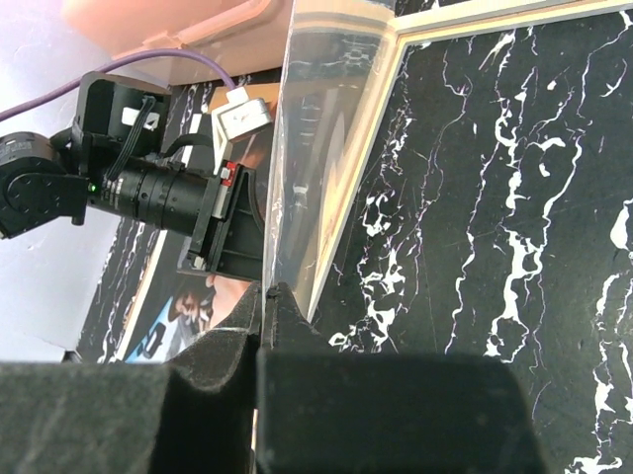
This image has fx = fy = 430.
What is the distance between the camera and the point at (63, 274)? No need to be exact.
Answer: 74 centimeters
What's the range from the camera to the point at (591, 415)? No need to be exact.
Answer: 25 centimeters
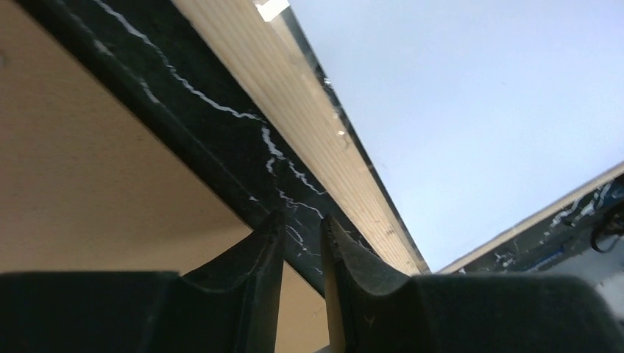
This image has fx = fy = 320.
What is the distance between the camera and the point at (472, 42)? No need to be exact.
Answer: 13 centimeters
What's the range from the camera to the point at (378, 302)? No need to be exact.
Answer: 4 centimeters
